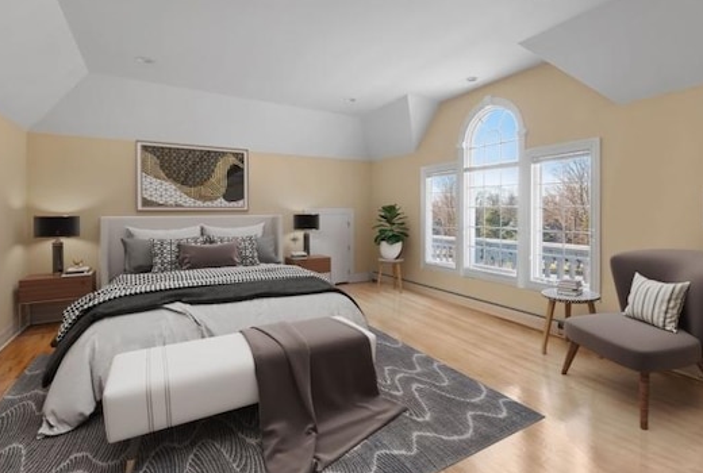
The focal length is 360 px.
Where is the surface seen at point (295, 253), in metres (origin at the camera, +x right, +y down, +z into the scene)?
(-0.83, 0.24, 5.64)

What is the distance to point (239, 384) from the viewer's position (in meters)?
2.05

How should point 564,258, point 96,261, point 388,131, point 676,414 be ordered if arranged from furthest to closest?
1. point 388,131
2. point 96,261
3. point 564,258
4. point 676,414

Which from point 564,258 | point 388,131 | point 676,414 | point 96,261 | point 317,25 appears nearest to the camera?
point 676,414

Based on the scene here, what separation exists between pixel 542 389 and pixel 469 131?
10.3ft

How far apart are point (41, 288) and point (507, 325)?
4.85 metres

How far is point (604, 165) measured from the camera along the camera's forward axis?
310 centimetres

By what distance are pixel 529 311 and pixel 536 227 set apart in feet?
3.00

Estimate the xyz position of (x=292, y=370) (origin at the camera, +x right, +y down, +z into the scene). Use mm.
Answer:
(-324, 762, 2158)

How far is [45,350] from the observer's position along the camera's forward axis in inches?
140

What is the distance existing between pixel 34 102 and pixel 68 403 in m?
3.13

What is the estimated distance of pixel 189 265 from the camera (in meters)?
4.07

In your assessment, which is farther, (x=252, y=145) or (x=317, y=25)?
(x=252, y=145)

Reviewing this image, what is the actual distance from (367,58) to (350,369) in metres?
2.87

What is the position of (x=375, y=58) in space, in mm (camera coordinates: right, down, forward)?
(246, -1782, 3511)

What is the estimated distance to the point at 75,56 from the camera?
354cm

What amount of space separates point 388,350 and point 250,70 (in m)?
3.20

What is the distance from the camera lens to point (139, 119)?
15.1 feet

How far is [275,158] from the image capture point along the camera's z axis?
556cm

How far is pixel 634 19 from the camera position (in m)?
2.36

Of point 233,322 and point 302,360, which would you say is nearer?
point 302,360

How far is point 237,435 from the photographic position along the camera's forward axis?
7.10ft
